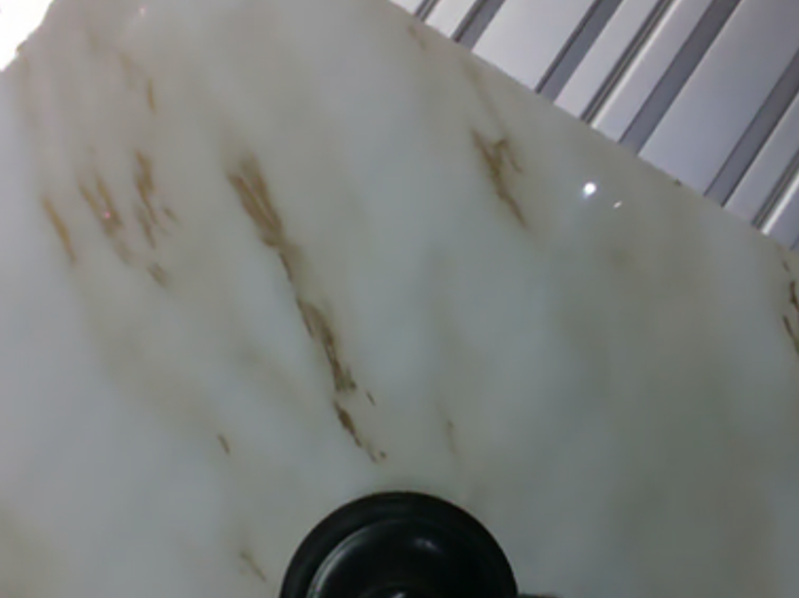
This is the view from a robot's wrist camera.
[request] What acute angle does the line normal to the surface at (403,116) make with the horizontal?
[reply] 90°
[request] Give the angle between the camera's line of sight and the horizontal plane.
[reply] 80°
